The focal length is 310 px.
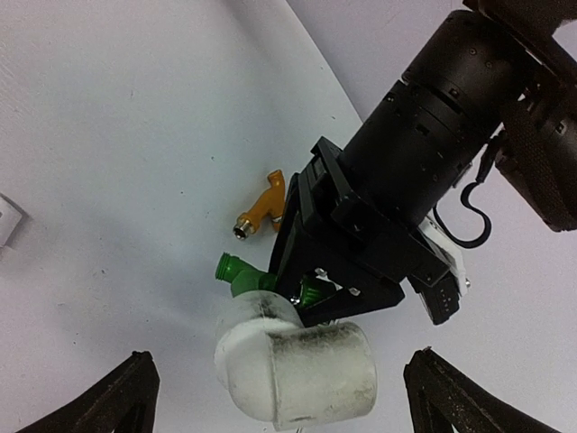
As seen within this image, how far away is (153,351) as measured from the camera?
10.91 inches

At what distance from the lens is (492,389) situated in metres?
0.370

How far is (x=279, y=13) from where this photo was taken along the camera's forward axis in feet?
1.455

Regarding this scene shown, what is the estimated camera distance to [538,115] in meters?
0.103

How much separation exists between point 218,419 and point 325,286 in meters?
0.288

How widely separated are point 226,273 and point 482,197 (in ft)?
1.934

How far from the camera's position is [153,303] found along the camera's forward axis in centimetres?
28.2

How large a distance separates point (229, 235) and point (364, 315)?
14.18 inches

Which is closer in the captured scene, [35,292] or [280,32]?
[35,292]

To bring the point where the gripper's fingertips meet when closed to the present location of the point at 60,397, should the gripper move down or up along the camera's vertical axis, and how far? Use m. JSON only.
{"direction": "down", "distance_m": 0.110}

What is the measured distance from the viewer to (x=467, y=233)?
0.546 meters

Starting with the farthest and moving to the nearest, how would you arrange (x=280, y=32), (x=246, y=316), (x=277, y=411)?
(x=280, y=32) > (x=246, y=316) > (x=277, y=411)

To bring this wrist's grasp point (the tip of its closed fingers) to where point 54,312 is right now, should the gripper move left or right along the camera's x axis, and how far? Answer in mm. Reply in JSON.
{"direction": "left", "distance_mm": 194}

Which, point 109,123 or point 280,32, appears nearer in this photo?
point 109,123

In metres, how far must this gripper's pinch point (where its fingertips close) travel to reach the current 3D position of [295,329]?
0.022

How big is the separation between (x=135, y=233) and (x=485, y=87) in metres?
0.289

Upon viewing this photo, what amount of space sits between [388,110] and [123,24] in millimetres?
280

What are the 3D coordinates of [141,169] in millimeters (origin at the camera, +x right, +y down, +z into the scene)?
(-135, -46, 275)

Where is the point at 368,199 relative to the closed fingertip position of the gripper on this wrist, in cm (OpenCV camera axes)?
(3.7, -5.9, 4.3)

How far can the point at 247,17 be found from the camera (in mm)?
386

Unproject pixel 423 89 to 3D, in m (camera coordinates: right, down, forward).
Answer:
(0.065, -0.058, 0.124)

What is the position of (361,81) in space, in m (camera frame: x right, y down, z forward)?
(0.165, -0.278, 0.584)

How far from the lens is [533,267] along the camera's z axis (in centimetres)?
42.9

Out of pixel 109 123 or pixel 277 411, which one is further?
pixel 109 123

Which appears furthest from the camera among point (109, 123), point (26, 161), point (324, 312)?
point (109, 123)

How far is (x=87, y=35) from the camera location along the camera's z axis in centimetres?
21.9

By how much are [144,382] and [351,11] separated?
0.586 m
